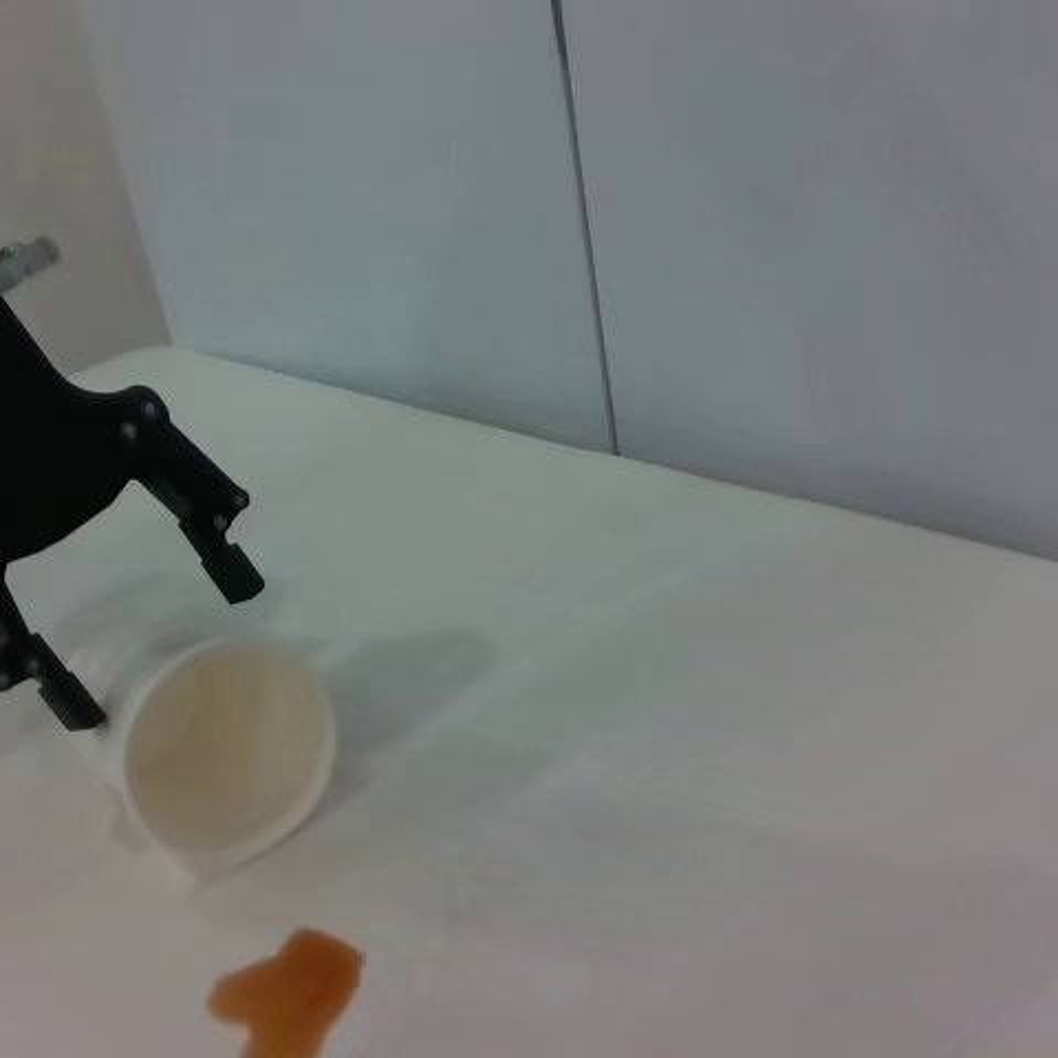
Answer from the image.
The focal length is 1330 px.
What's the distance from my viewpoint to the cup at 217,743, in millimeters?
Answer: Estimated at 444 mm.
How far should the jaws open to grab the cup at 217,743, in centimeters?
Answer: My estimate is 8.0 cm.
